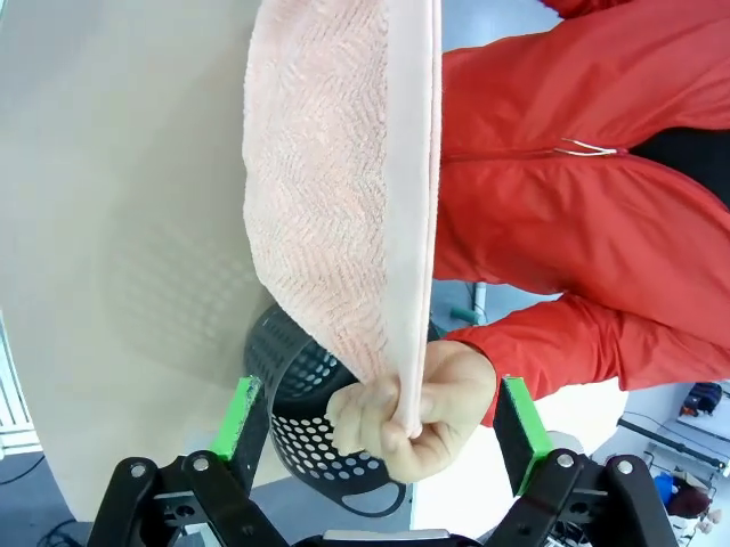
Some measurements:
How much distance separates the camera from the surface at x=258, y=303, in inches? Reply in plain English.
The camera sees the surface at x=258, y=303 at a depth of 23.0 in.
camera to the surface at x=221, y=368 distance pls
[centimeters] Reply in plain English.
The surface at x=221, y=368 is at a depth of 57.2 cm.
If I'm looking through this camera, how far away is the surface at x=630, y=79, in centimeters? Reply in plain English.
The depth of the surface at x=630, y=79 is 33.2 cm.
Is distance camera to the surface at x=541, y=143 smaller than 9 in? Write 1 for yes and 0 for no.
0
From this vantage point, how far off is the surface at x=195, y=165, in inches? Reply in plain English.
The surface at x=195, y=165 has a depth from the camera of 19.7 in.
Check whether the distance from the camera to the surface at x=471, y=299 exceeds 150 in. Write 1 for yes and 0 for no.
0
